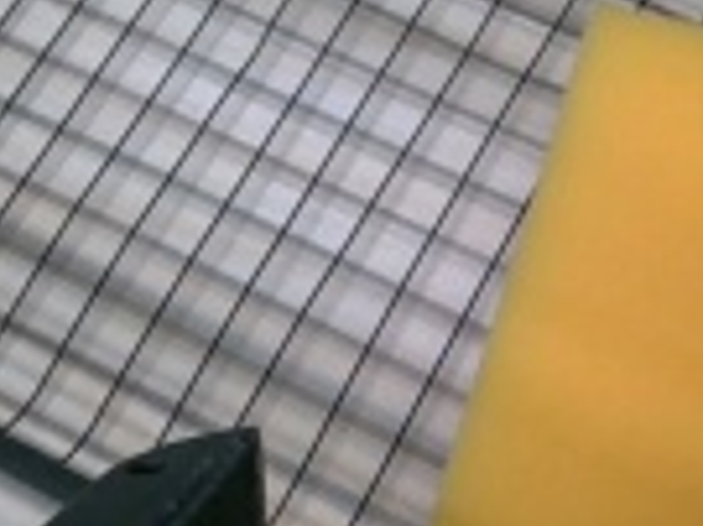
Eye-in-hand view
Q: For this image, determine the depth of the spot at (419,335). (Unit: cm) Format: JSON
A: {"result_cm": 21.2}
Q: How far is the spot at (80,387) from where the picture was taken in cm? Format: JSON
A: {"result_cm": 22.5}
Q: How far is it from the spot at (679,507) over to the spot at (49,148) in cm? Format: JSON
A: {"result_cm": 14.9}
